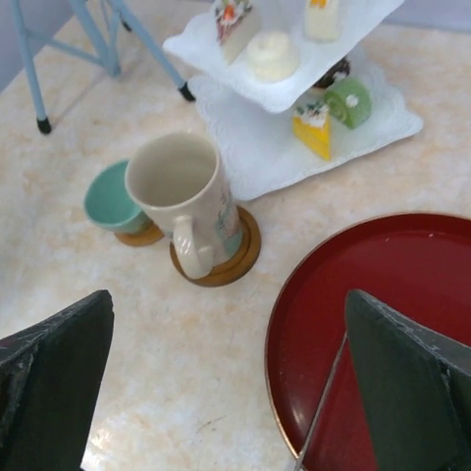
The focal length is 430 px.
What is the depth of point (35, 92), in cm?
62.5
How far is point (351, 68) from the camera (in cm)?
57.3
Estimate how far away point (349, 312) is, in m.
0.144
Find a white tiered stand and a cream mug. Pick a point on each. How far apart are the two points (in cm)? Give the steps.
White tiered stand: at (269, 161), depth ≈ 54.9 cm
Cream mug: at (174, 177), depth ≈ 44.3 cm
Gap across the image ≈ 11.2 cm
Depth gap = 54.9 - 44.3 = 10.6 cm
Total distance = sqrt(gap across the image^2 + depth gap^2) = sqrt(11.2^2 + 10.6^2) = 15.4 cm
